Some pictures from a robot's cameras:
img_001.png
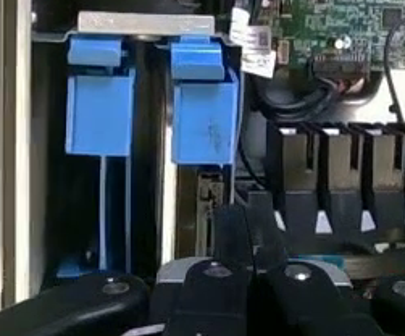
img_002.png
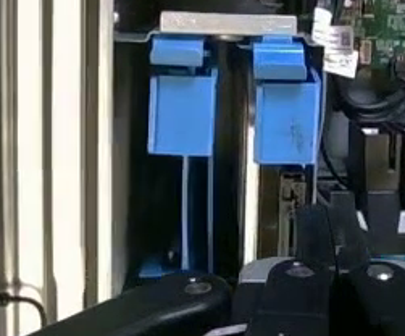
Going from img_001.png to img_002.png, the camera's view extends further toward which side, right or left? left
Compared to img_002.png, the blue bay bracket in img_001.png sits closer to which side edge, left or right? left
